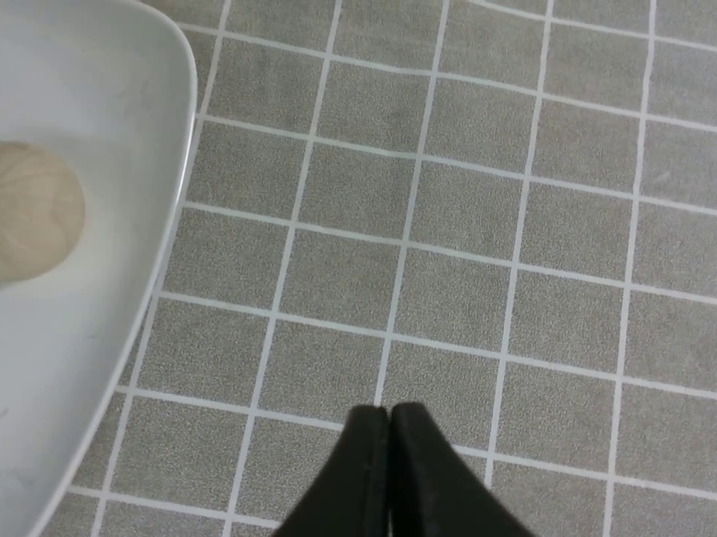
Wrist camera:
If I drew a straight line from the spot at pixel x=578, y=265 to the spot at pixel x=460, y=433, how long would it be, in mm?
89 millimeters

dist the spot at pixel x=22, y=415 to the spot at pixel x=585, y=380, in mm?
224 millimeters

What is the distance between the camera and the spot at pixel x=585, y=380, in mm?
282 millimeters

What's the distance from my viewpoint to the spot at pixel x=386, y=144, in mm?
304 millimeters

Say the depth of the spot at pixel x=22, y=415. In mm, please.
259 millimeters

Could you estimate how far the spot at pixel x=460, y=433 is from the camera, in mm?
274 millimeters

Find the distance between the spot at pixel x=192, y=203 and the camera. In mm, please.
293 millimeters

How far away from the viewer does the spot at pixel x=150, y=500 sit, in mm?
262 millimeters

